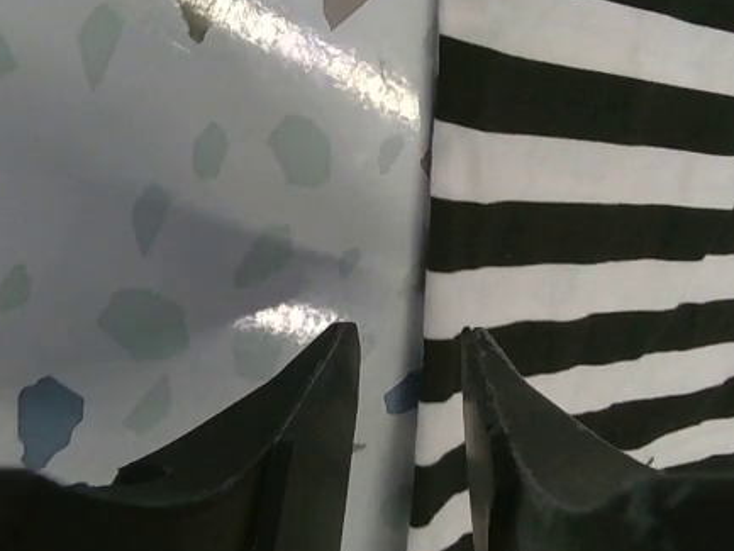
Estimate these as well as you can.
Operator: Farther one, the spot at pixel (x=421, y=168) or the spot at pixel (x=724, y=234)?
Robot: The spot at pixel (x=724, y=234).
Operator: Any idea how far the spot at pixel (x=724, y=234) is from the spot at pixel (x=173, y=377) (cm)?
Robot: 19.1 cm.
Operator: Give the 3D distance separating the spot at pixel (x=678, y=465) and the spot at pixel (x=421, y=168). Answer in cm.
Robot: 18.9 cm.
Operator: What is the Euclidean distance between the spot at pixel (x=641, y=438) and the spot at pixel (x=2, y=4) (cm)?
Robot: 23.9 cm.
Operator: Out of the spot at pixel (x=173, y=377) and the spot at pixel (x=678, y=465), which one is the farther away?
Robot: The spot at pixel (x=678, y=465).
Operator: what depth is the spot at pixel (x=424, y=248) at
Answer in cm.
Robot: 17.4 cm.
